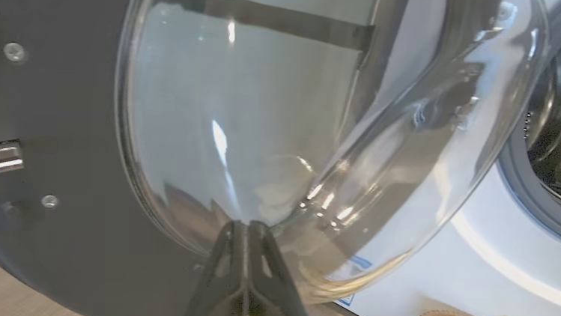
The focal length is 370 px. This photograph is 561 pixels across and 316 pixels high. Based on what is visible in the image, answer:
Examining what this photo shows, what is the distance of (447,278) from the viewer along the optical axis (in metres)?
0.541

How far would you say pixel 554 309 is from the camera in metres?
0.482

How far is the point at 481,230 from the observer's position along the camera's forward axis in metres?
0.509

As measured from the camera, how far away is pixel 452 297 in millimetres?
550

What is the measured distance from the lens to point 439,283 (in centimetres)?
55.2

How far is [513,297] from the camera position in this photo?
0.504 m

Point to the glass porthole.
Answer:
(293,106)
